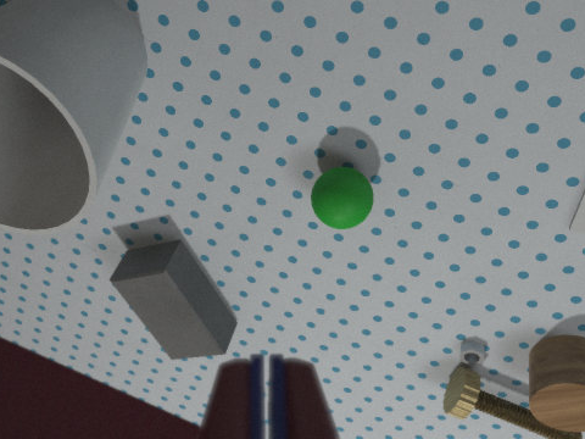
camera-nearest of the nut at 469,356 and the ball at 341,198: The ball
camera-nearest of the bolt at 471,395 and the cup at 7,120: The cup
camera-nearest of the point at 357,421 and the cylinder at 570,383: The cylinder at 570,383
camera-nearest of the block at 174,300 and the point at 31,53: The point at 31,53
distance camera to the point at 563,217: 12.9in
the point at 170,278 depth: 15.1in
